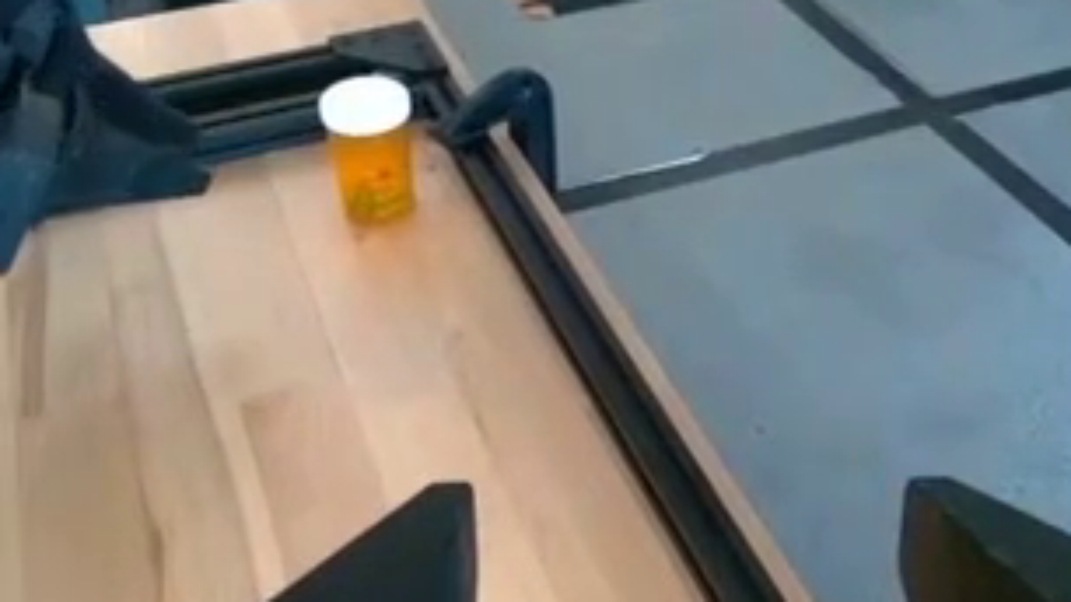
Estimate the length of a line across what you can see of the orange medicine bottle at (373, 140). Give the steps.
Actual size: about 7.5 cm
Opposite edges: (358, 77), (393, 219)
Apparent size = sqrt((393 - 358)^2 + (219 - 77)^2) = 146 px
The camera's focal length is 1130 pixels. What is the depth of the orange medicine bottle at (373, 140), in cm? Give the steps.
Depth = focal length * actual size / apparent size = 1130 * 7.5 / 146 = 58.0 cm
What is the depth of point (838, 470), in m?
1.46
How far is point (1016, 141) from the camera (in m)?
1.95
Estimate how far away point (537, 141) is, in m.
0.66
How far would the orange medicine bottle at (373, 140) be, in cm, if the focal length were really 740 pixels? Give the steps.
Depth = focal length * actual size / apparent size = 740 * 7.5 / 146 = 38.0 cm
